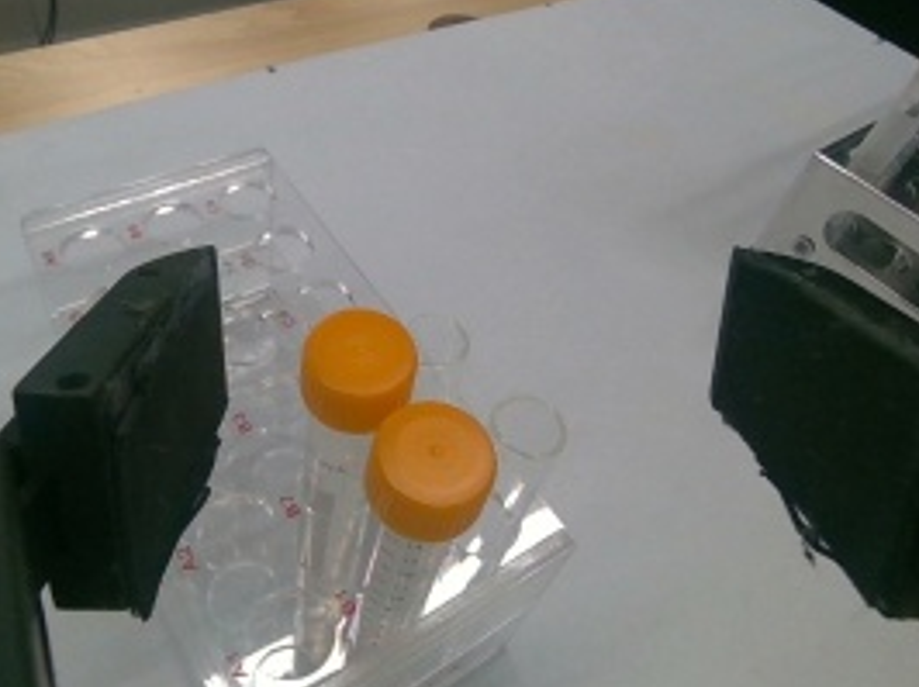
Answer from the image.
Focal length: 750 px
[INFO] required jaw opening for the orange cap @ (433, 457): 2.0 centimeters
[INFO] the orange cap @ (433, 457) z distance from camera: 12.0 centimeters
